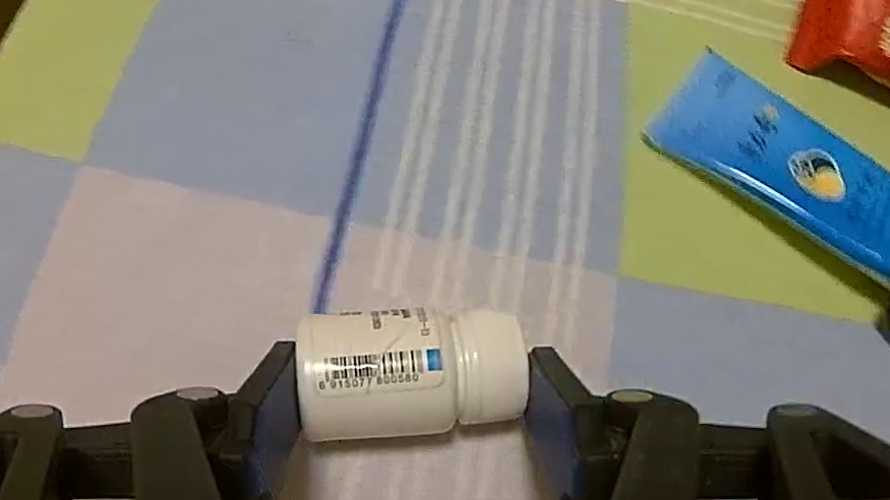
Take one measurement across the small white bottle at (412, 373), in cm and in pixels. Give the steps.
Actual span: about 2.6 cm
Endpoints: (408, 308), (416, 434)
Span in pixels = sqrt((416 - 408)^2 + (434 - 308)^2) = 126 px
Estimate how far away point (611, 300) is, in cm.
18.8
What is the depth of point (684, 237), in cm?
19.8
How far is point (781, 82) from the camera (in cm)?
22.6
